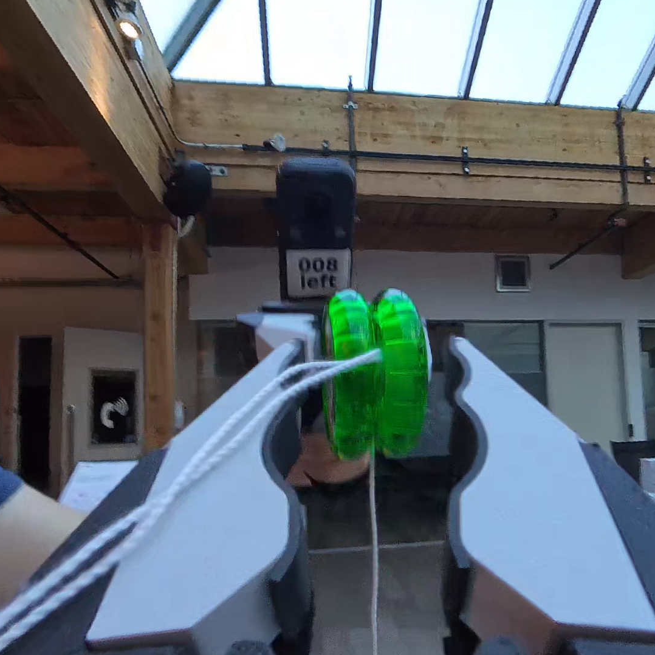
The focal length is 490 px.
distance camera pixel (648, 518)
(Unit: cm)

roughly 6.9 centimetres

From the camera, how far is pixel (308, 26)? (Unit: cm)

roughly 411.5 centimetres

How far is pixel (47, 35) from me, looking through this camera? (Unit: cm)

roughly 220.3 centimetres

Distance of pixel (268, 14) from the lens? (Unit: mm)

roughly 4043 millimetres

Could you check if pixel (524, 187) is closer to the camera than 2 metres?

no

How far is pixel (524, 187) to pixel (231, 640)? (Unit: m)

roughly 4.618 metres

